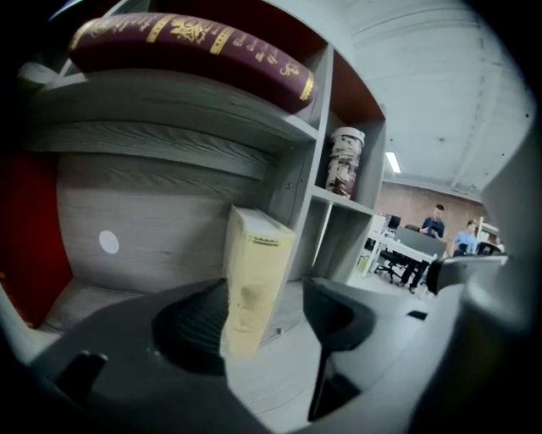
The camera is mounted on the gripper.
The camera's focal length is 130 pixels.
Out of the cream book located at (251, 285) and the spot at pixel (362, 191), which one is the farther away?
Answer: the spot at pixel (362, 191)
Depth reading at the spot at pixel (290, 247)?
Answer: 11.9 centimetres
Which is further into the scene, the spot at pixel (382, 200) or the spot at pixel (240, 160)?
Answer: the spot at pixel (382, 200)
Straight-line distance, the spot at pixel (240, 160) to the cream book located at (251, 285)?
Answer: 19.1 centimetres
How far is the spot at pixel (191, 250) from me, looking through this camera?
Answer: 22.5 centimetres
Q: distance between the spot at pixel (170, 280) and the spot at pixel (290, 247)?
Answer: 27.5 centimetres
